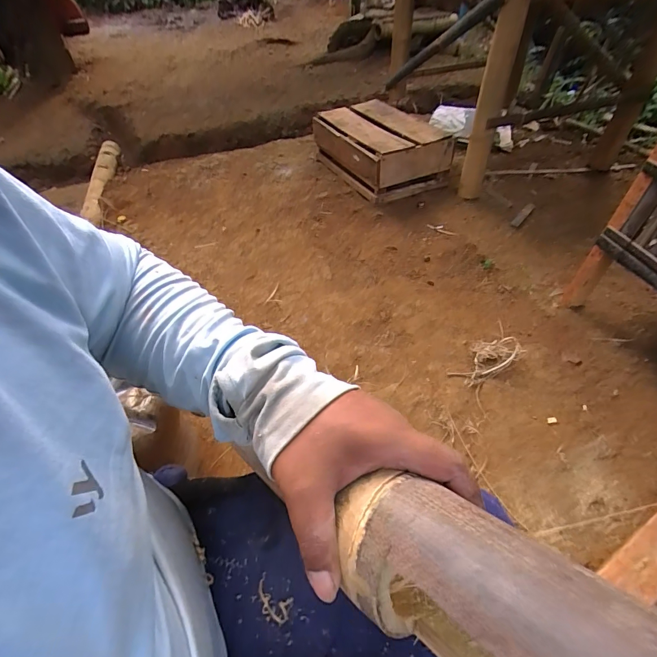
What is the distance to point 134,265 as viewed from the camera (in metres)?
0.311

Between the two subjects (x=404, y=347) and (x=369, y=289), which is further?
(x=369, y=289)

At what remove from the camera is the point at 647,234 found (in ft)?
2.729

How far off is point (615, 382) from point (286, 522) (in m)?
0.933

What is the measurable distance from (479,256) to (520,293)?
0.198 metres

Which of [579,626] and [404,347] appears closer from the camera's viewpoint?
[579,626]

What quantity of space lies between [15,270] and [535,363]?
1016 millimetres

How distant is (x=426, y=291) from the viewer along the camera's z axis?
3.730 ft

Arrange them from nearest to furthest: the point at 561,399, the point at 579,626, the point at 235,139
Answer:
1. the point at 579,626
2. the point at 561,399
3. the point at 235,139

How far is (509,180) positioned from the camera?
156.8 centimetres

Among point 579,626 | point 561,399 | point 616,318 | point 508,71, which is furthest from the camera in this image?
point 508,71

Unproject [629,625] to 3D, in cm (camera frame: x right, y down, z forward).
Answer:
(10.3, 10.2, 12.7)

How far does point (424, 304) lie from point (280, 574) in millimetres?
902

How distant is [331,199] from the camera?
5.040ft

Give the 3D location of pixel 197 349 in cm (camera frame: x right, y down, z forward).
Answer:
(-9.5, 1.5, 26.7)

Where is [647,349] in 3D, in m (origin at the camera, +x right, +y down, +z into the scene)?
(0.826, 0.055, 0.960)

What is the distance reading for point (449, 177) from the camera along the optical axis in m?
1.599

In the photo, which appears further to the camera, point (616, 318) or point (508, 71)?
point (508, 71)

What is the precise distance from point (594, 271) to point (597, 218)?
47.0cm

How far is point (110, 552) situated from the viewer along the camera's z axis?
173mm

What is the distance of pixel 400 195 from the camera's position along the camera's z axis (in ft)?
4.865

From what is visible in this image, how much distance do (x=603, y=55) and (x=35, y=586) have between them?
9.872ft

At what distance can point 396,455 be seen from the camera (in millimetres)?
216
